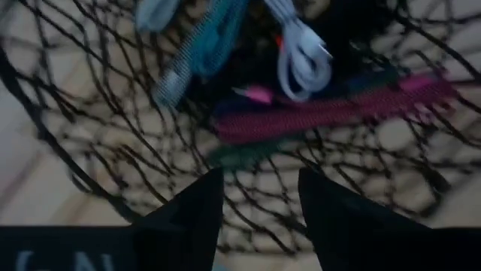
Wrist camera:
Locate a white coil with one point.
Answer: column 301, row 64
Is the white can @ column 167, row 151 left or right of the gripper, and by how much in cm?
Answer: No white can visible
